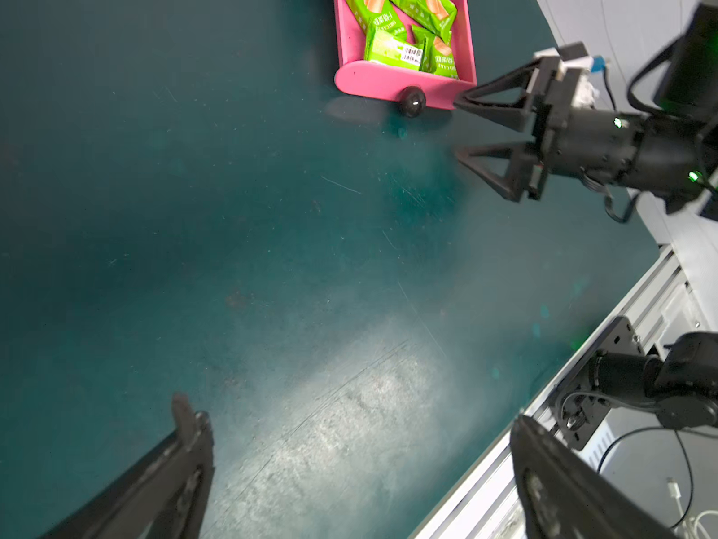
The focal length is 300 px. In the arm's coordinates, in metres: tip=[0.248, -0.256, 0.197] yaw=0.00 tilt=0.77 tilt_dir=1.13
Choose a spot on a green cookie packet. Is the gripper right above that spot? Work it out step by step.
Green cookie packet: pixel (438, 60)
Spot straight below the gripper: (282, 366)
Gap right in the picture ≈ 0.151 m
Gap up in the picture ≈ 0.308 m
Picture right, in the arm's axes = (cos(yaw), sin(yaw)) = (cos(0.00), sin(0.00)) = (1.000, 0.000)
Picture up, in the arm's axes = (-sin(yaw), cos(yaw)) = (0.000, 1.000)
Move = gap right × picture right + gap up × picture up = 0.151 × (1.000, 0.000) + 0.308 × (0.000, 1.000) = (0.151, 0.308) m
Target = tip + move = (0.248, -0.256) + (0.151, 0.308) = (0.399, 0.052) m
Distance to move = √(0.151² + 0.308²) = 0.343 m
Lined up (within 0.02 m)? 0.343 ≥ 0.02, so no
